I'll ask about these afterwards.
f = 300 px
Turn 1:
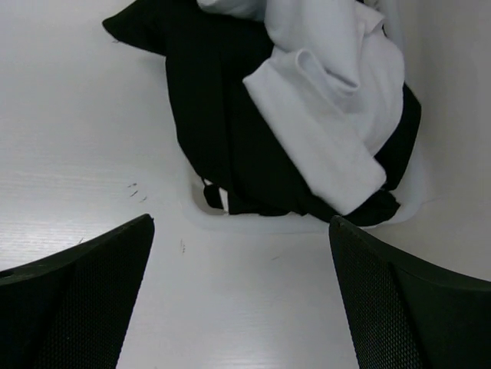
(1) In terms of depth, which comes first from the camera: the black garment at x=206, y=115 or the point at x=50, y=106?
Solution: The black garment at x=206, y=115
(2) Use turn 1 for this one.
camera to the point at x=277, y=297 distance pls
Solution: ~383 millimetres
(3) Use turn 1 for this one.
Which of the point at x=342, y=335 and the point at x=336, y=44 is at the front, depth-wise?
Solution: The point at x=336, y=44
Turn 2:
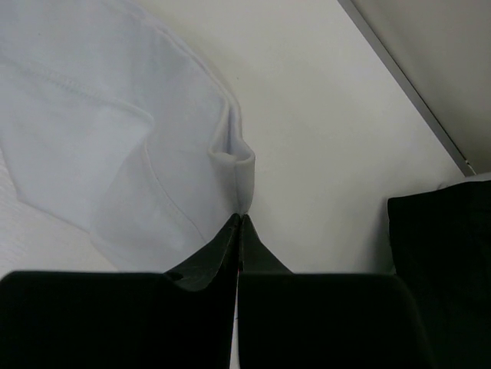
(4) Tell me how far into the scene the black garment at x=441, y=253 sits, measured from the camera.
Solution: ~307 millimetres
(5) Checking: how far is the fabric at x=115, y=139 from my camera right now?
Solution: ~265 millimetres
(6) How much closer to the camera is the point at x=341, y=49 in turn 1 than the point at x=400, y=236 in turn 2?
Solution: 114 millimetres
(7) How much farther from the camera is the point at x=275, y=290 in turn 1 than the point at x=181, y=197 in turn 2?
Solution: 114 millimetres
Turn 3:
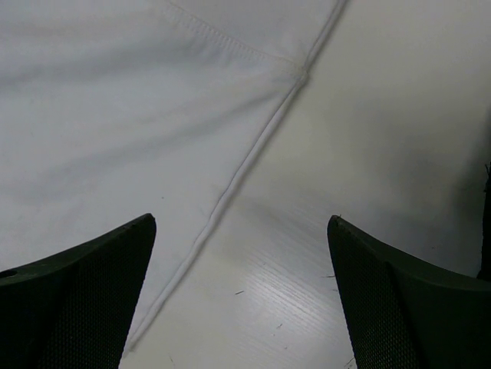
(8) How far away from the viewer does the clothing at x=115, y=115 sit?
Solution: ~228 millimetres
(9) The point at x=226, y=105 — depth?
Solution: ~222 millimetres
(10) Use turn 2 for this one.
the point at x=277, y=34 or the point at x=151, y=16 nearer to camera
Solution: The point at x=151, y=16
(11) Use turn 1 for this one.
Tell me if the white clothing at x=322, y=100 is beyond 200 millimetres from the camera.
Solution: Yes
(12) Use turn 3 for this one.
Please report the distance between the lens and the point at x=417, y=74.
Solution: ~208 millimetres
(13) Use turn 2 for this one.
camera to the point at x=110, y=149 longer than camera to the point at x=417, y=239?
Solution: No
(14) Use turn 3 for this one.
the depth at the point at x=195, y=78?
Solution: ~219 millimetres
